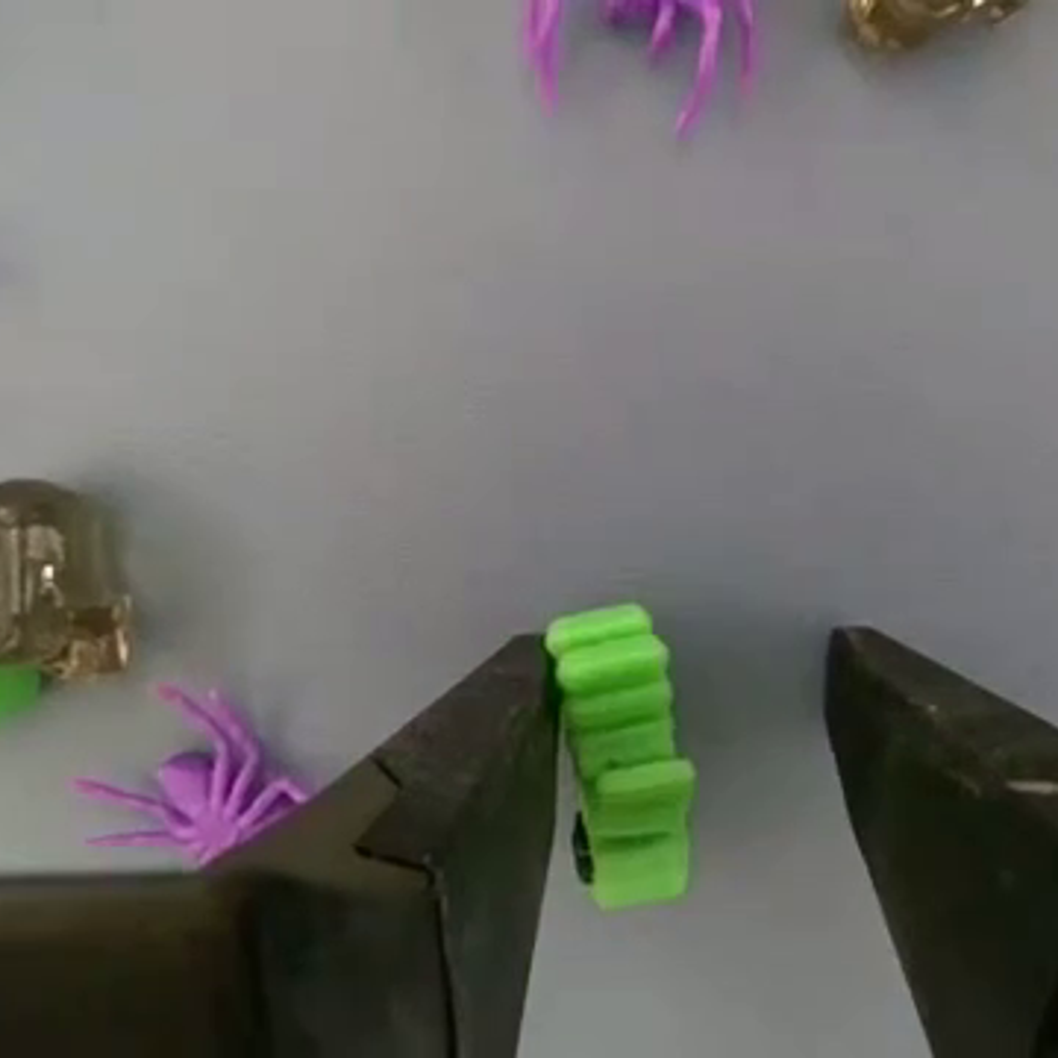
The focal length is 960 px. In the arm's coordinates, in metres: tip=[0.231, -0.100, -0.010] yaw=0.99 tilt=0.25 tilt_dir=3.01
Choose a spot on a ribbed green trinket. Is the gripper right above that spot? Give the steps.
Ribbed green trinket: at (621, 747)
Spot straight below the gripper: (692, 692)
Error right in the image ≈ -0.007 m
Error up in the image ≈ -0.004 m
Image right, in the arm's axes = (cos(yaw), sin(yaw)) = (cos(0.99), sin(0.99)) = (0.549, 0.836)
Image up, in the arm's axes = (-sin(yaw), cos(yaw)) = (-0.836, 0.549)
Move = error right × image right + error up × image up = -0.007 × (0.549, 0.836) + (-0.004) × (-0.836, 0.549) = (0.000, -0.008) m
New position = tip + move = (0.231, -0.100) + (0.000, -0.008) = (0.231, -0.108) m
Length of the move = √(0.000² + (-0.008)²) = 0.008 m
Lined up (within 0.02 m)? 0.008 < 0.02, so yes
